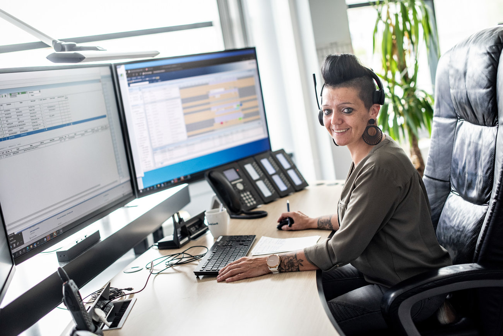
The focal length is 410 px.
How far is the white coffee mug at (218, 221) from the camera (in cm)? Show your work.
Endpoints: (210, 209), (217, 238)
Real size ≈ 11.2 cm
Size in pixels = √((217 - 210)² + (238 - 209)²) = 30 px
Distance = focal length · real size / size in pixels = 410 · 11.2 / 30 = 153.1 cm
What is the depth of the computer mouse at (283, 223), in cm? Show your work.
Endpoints: (276, 228), (293, 219)
Real size ≈ 7.2 cm
Size in pixels = √((293 - 276)² + (228 - 219)²) = 19 px
Distance = focal length · real size / size in pixels = 410 · 7.2 / 19 = 155.4 cm
